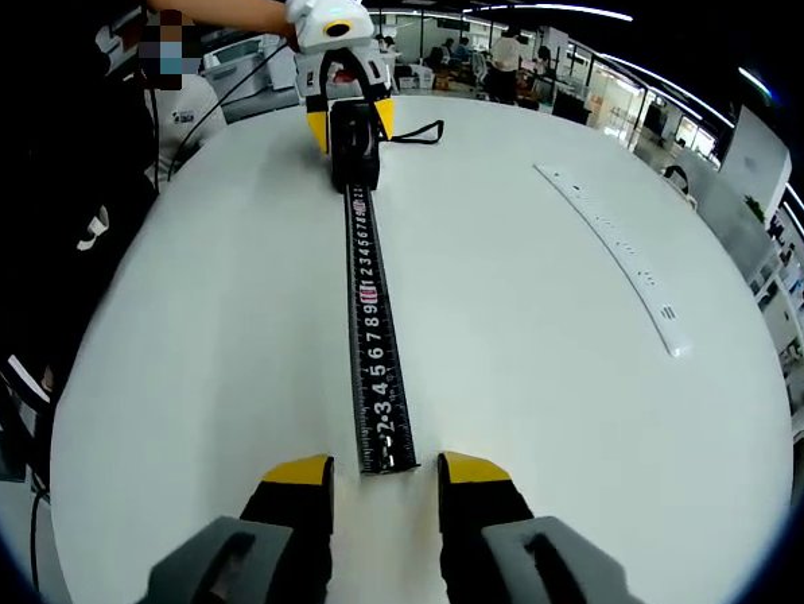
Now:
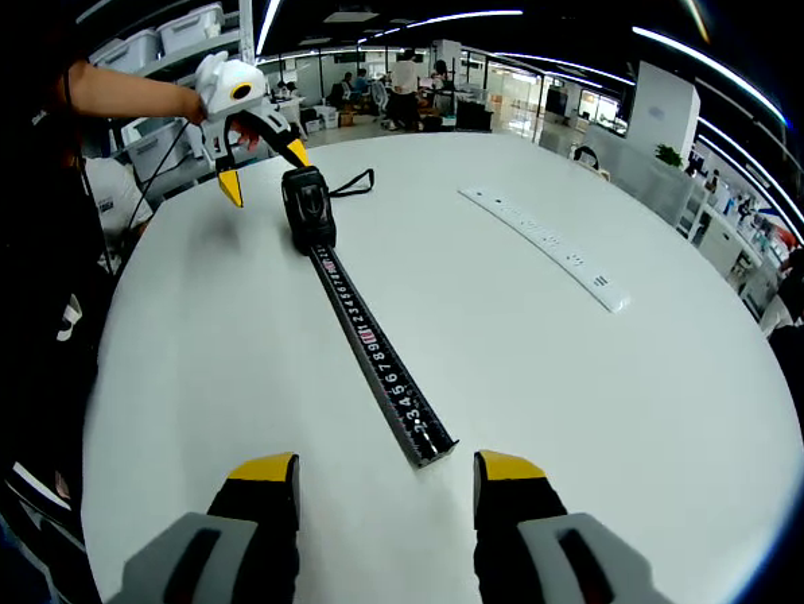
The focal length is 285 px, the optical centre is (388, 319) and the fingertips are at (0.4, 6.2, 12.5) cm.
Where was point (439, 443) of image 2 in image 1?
[399, 456]
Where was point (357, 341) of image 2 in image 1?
[353, 298]
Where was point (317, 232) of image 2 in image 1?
[356, 169]
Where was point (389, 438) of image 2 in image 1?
[348, 427]
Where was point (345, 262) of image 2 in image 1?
[382, 209]
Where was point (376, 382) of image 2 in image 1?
[354, 353]
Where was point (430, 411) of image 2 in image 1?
[404, 411]
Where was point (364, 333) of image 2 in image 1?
[366, 290]
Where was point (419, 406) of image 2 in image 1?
[394, 400]
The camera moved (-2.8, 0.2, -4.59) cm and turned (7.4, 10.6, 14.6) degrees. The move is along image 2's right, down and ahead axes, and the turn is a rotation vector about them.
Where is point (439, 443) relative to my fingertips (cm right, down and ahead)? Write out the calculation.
Match in image 1: (399, 456)
Lens distortion: small
Corrected for the turn = (399, 456) rotated by (-7.4, -10.6, -14.6) degrees = (387, 503)
Disparity in y = 503 - 443 = 60 px
Pixels from centre = 503 - 319 = 184 px
Depth = (focal length · move down - pixels from centre · move ahead) / disparity = (285 · 0.2 - 184 · (-4.59)) / 60 = (57 - (-844.56)) / 60 = 901.56 / 60 = 15.0 cm
Right of the camera ≈ 2.9 cm
Down from the camera ≈ 7.1 cm
From the fingertips = (right, down, depth) - fingertips = (2.9, 7.1, 15.0) - (0.4, 6.2, 12.5) = (2.5, 0.9, 2.5) cm
Between the fingers? no
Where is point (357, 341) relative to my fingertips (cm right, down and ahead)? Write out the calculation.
Match in image 1: (353, 298)
Lens distortion: small
Corrected for the turn = (353, 298) rotated by (-7.4, -10.6, -14.6) degrees = (298, 351)
Disparity in x = 298 - 357 = -59 px
Pixels from centre = 298 - 388 = -90 px
Depth = (focal length · move right - pixels from centre · move ahead) / disparity = (285 · (-2.8) - (-90) · (-4.59)) / (-59) = (-798 - 413.1) / (-59) = -1211.1 / (-59) = 20.5 cm
Right of the camera = (x - centre x) · depth / focal length = (357 - 388) · 20.5 / 285 = -2.2 cm
Down from the camera = (y - centre y) · depth / focal length = (341 - 319) · 20.5 / 285 = 1.6 cm
From the fingertips = (right, down, depth) - fingertips = (-2.2, 1.6, 20.5) - (0.4, 6.2, 12.5) = (-2.6, -4.6, 8.0) cm
Between the fingers? no
